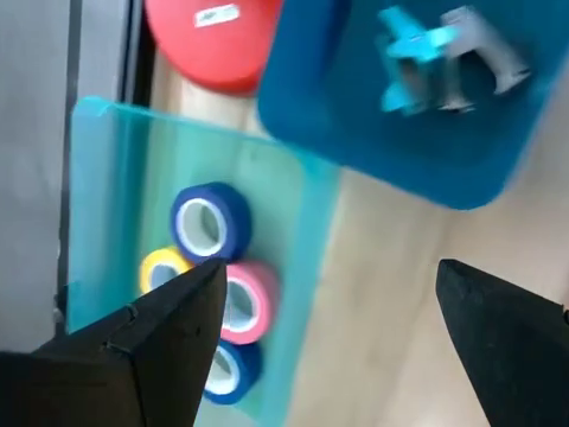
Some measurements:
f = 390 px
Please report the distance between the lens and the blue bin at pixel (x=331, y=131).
25.0 centimetres
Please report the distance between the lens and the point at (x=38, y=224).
186.7 centimetres
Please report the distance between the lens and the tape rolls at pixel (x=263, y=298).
27.0 centimetres
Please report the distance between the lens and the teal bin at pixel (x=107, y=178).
30.6 centimetres
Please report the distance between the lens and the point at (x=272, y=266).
29.3 centimetres
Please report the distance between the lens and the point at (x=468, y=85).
20.2 centimetres
